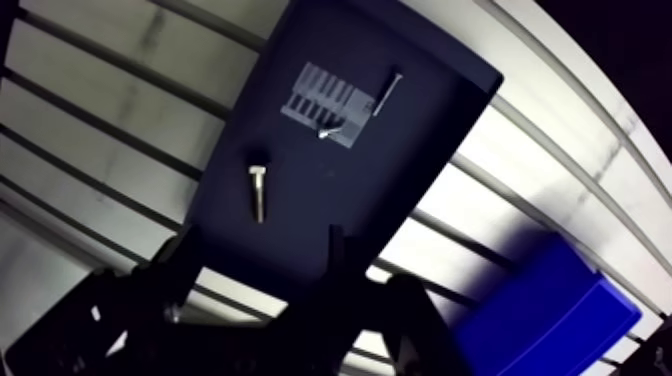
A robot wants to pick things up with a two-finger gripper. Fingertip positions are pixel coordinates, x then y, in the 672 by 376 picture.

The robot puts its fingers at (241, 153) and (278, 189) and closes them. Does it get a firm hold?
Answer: No

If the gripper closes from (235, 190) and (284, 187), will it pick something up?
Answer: Yes

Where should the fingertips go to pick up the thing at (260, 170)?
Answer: [[235, 187], [283, 191]]

